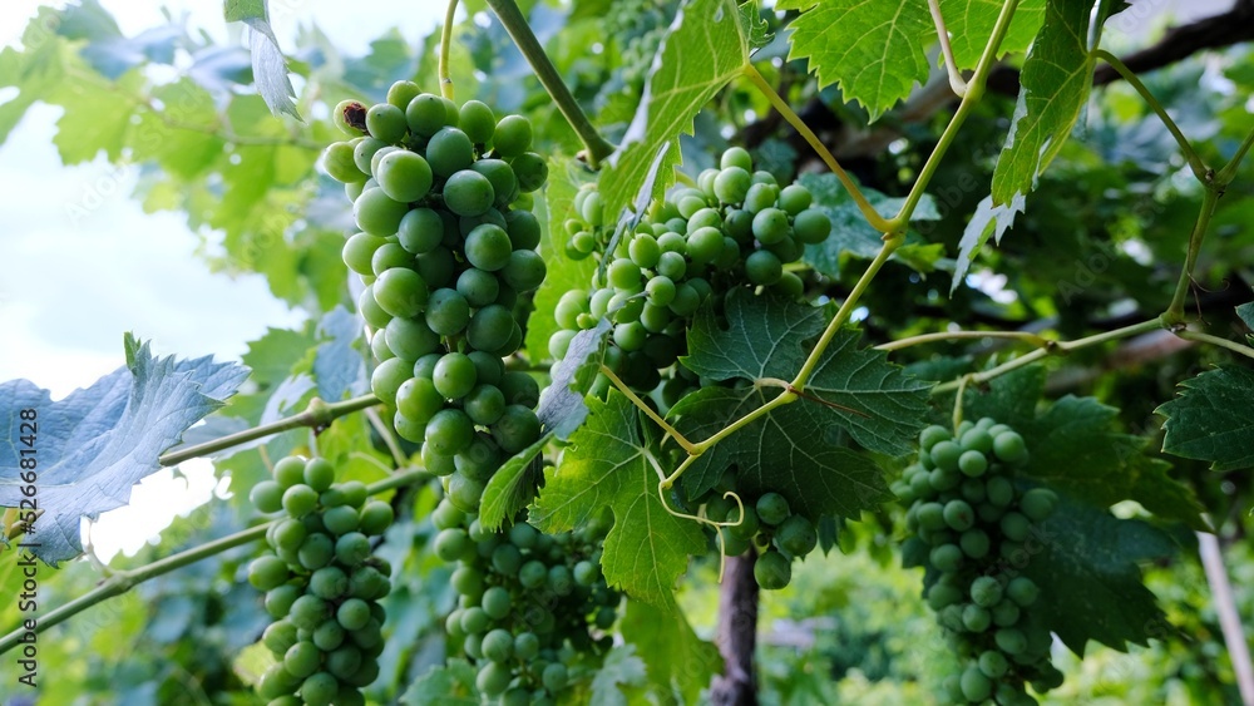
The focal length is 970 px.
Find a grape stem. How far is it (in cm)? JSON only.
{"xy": [265, 430], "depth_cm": 44.8}
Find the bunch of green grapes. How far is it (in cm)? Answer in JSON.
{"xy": [444, 270], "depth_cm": 35.1}
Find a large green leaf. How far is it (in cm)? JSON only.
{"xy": [1084, 448], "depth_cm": 49.8}
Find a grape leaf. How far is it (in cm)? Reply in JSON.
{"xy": [833, 379], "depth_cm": 38.1}
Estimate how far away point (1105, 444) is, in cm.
49.4
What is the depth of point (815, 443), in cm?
38.4
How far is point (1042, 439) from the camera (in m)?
0.505
